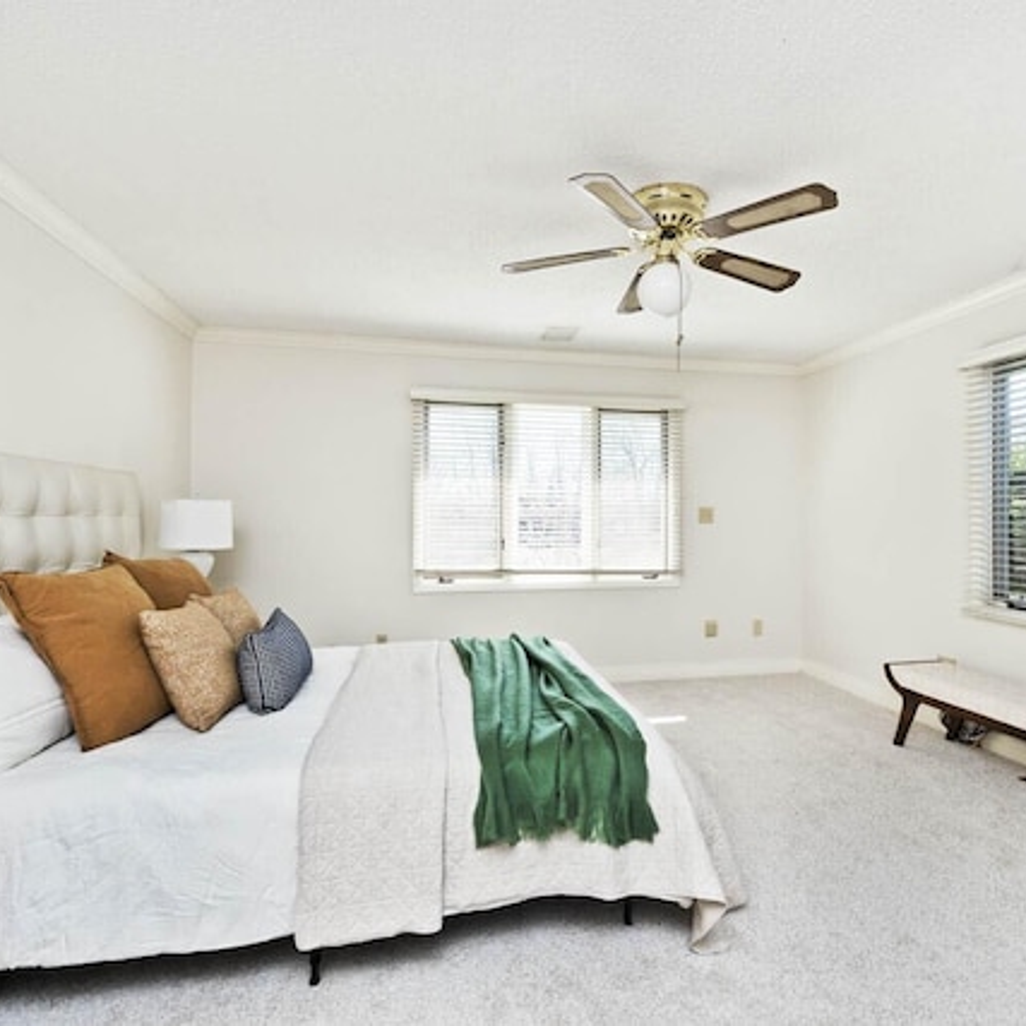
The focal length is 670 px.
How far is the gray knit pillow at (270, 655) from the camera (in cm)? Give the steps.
Opposite edges: (274, 609), (274, 712)
Real span ≈ 36.1 cm
Apparent span = 712 - 609 = 103 px
Depth = focal length * real span / apparent span = 670 * 36.1 / 103 = 234.8 cm
